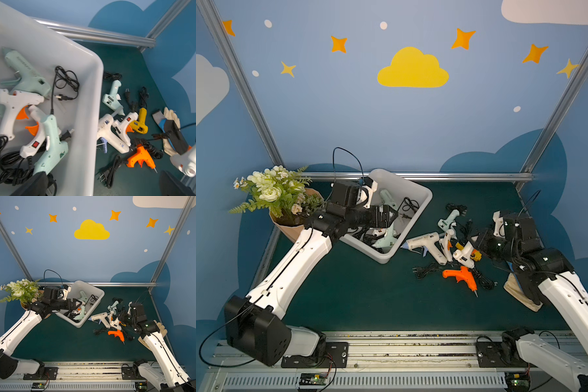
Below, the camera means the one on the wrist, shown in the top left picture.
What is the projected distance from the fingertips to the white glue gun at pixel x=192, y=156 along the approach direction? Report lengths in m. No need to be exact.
approximately 0.12 m
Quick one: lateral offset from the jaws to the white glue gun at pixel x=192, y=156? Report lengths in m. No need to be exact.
right by 0.20 m
